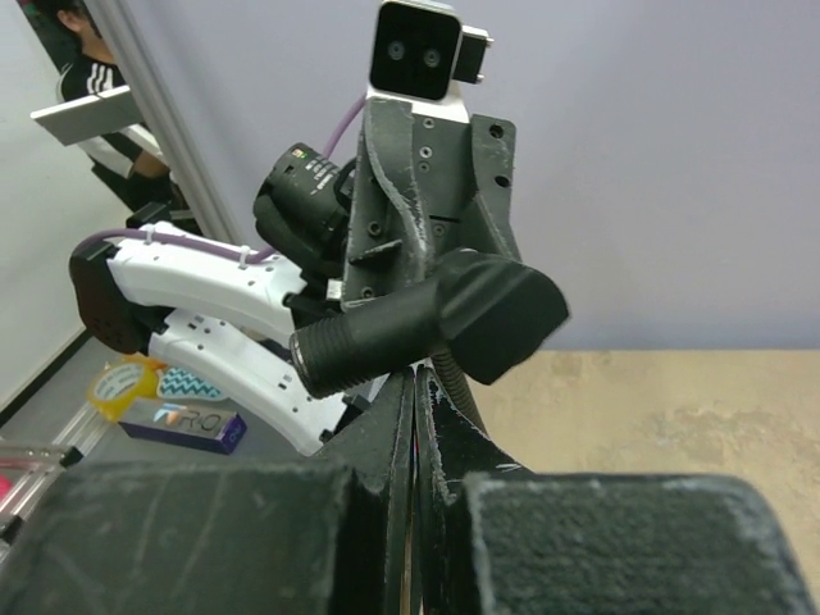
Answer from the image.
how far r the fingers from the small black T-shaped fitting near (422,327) About 21mm straight-line.
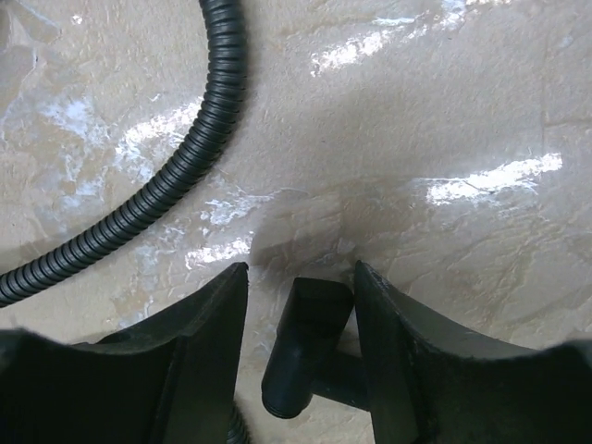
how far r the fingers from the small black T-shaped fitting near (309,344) About 29mm straight-line.
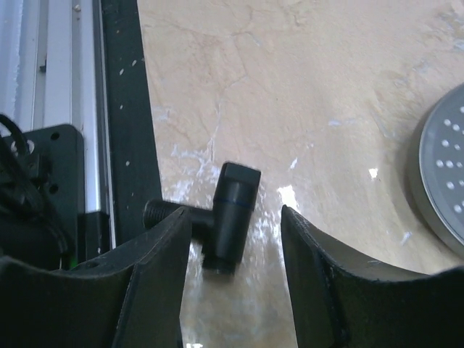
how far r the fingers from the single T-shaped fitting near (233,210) About 15mm straight-line.
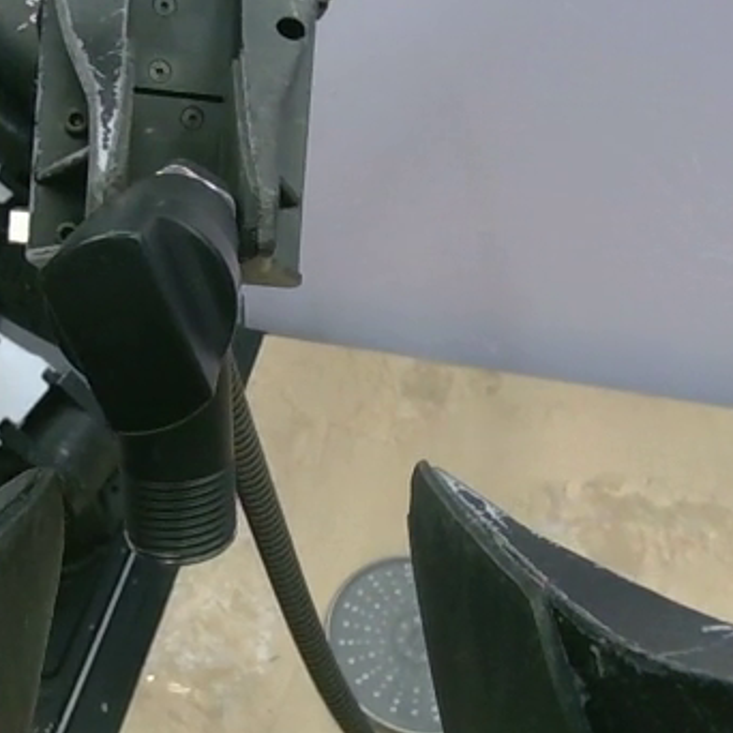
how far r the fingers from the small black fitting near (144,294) About 57mm straight-line.
